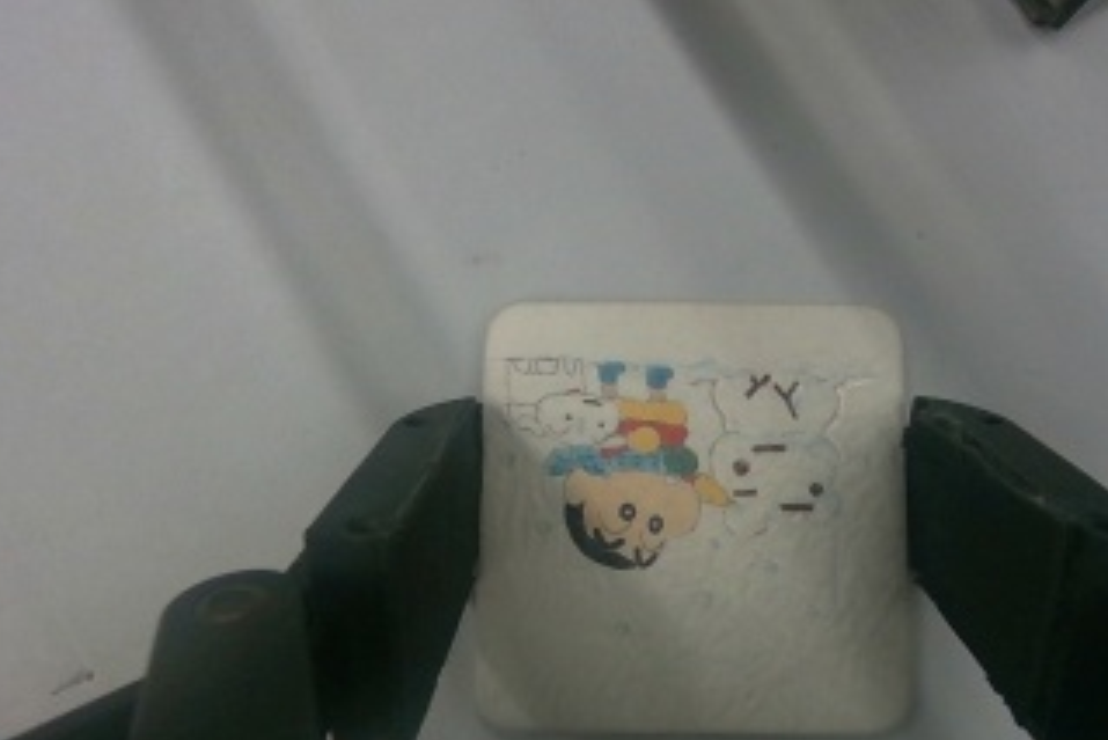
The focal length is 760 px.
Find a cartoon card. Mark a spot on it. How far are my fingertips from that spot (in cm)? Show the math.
Where the fingertips would meet: pixel (683, 452), depth ≈ 11.2 cm
Cartoon card: pixel (692, 588), depth ≈ 8.7 cm
Forward = object depth − fingertip depth = 8.7 − 11.2 = -2.5 cm
Right of the fingertips ≈ -0.1 cm
Down from the fingertips ≈ 1.4 cm
Distance = √(forward² + right² + down²) = √((-2.5)² + (-0.1)² + 1.4²) = 2.9 cm
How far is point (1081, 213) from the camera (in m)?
0.111
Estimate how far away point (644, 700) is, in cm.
8.6
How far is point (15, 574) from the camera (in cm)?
10.8
